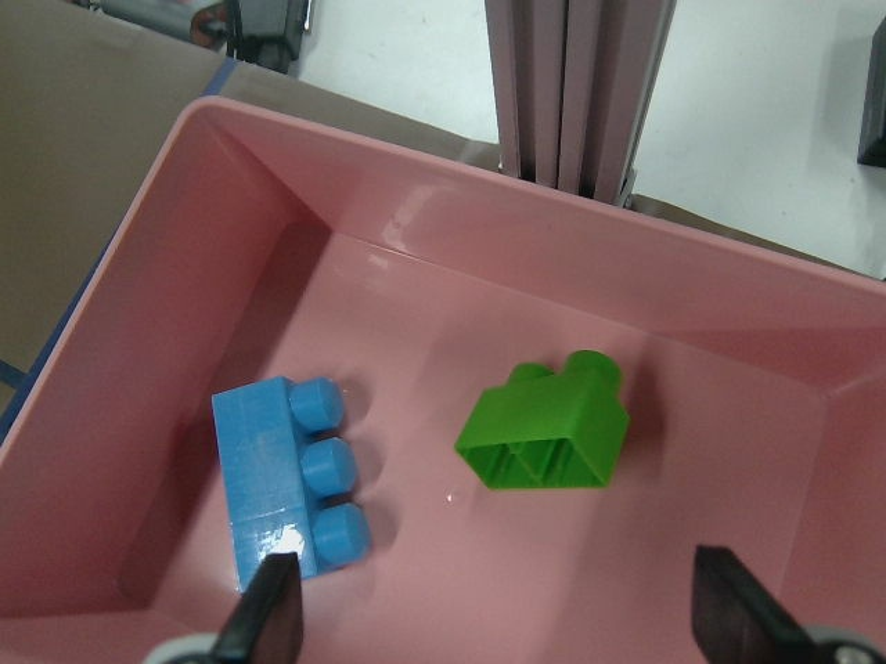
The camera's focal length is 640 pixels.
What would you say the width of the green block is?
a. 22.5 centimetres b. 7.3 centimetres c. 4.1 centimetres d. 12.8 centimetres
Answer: b
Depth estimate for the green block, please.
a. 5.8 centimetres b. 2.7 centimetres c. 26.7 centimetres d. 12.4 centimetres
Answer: c
